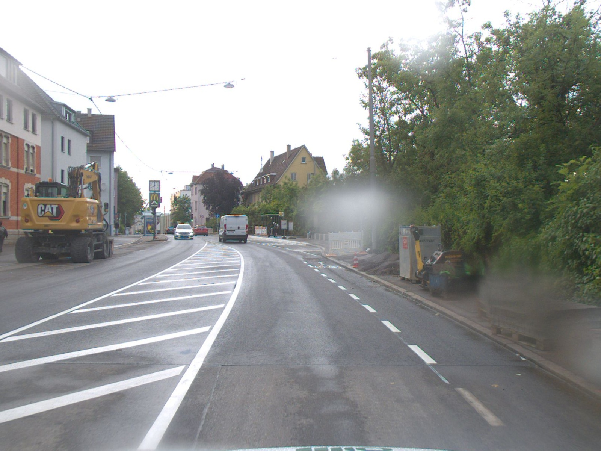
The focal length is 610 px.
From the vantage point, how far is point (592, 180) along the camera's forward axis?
987cm

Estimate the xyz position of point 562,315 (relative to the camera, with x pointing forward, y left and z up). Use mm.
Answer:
(7302, -3184, -1040)

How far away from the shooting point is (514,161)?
14143 mm

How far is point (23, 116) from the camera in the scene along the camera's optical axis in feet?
143

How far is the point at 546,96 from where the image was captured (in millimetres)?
15956

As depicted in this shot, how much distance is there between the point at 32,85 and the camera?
5608 centimetres

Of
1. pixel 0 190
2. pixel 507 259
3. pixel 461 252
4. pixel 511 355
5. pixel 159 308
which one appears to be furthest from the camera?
pixel 0 190

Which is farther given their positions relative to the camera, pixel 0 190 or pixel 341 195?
pixel 341 195

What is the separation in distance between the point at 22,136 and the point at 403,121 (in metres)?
26.7

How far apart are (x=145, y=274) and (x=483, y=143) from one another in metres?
10.8

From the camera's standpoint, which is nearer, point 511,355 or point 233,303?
point 511,355

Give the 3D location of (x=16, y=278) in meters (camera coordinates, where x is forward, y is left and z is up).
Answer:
(17.90, 8.30, -1.47)

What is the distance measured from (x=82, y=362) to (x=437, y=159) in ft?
94.0

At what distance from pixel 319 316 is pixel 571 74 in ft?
27.8

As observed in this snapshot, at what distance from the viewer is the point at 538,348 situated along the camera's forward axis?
24.2ft

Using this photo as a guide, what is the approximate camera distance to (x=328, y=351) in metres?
7.38

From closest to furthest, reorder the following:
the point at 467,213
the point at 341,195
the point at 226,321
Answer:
the point at 226,321
the point at 467,213
the point at 341,195

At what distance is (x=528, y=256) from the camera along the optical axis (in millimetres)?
12086

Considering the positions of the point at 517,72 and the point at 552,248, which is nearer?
the point at 552,248

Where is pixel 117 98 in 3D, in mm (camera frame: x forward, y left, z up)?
(29268, 8785, 5802)

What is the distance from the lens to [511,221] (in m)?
13.1

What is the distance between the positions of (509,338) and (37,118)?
4574cm

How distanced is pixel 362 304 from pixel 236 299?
2.63m
